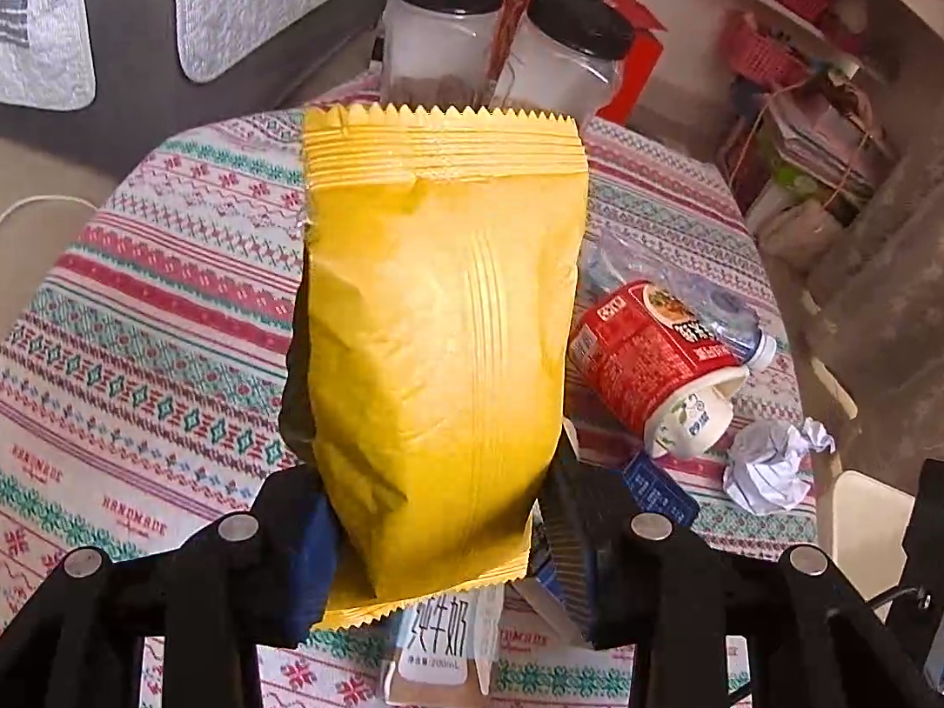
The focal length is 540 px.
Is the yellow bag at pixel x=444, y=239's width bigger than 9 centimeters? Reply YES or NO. NO
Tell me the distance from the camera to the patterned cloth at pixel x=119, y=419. The patterned cloth at pixel x=119, y=419 is at a depth of 26.2 centimeters.
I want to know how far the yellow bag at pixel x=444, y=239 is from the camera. The range from the camera to the yellow bag at pixel x=444, y=239 is 7.9 centimeters.
